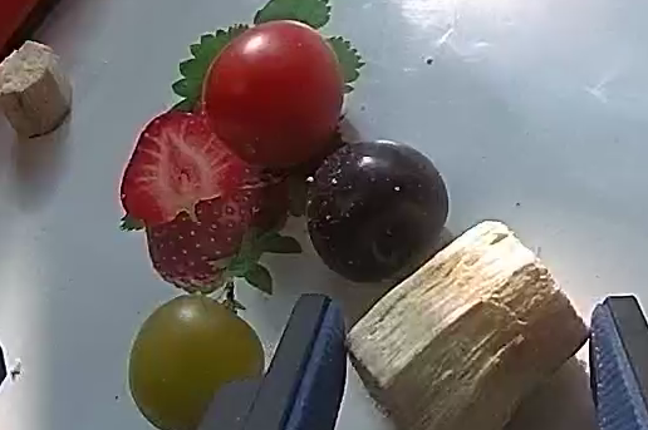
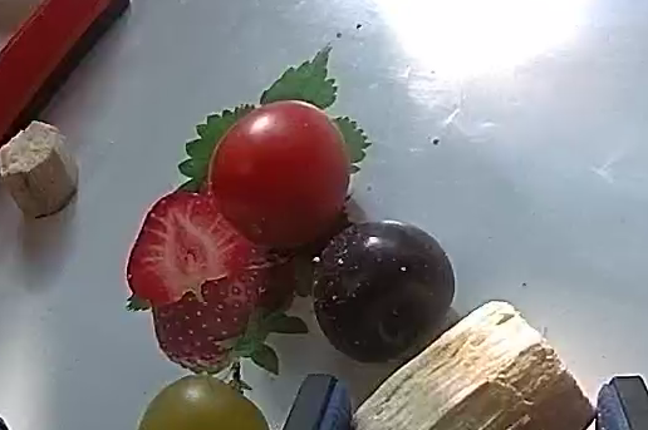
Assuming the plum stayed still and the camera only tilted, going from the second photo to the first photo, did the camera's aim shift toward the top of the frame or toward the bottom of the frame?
toward the bottom of the frame
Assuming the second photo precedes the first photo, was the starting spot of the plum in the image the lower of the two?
yes
